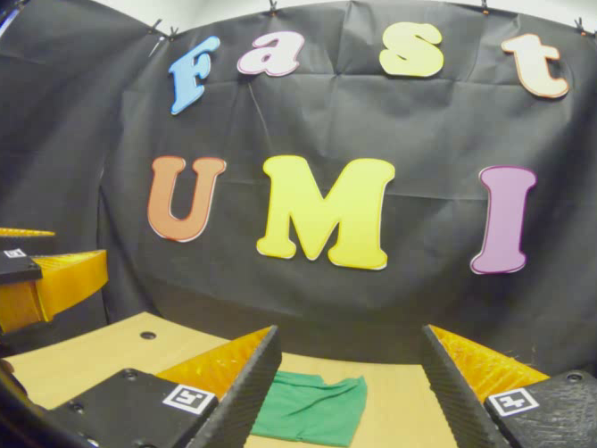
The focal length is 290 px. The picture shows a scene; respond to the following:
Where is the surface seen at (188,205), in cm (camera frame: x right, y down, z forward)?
(-34.3, -5.8, 84.0)

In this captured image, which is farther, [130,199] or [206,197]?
[130,199]

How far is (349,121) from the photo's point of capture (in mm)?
720

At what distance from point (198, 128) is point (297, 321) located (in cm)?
73.6

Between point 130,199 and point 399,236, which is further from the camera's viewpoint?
point 130,199

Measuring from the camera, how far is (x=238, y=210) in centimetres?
79.2

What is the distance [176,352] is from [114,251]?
1.627 feet

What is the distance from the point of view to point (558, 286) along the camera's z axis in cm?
50.5

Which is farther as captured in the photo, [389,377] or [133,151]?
[133,151]

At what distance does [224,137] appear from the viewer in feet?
2.724

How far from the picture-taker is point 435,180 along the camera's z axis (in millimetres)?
636

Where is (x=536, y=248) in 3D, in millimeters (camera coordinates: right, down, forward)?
(595, 84, 537)

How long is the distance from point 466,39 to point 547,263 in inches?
32.34

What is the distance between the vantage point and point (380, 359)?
0.709 metres

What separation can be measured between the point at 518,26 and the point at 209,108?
3.744 feet

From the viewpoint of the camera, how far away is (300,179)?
745 mm

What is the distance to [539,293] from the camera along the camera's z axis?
0.532 meters
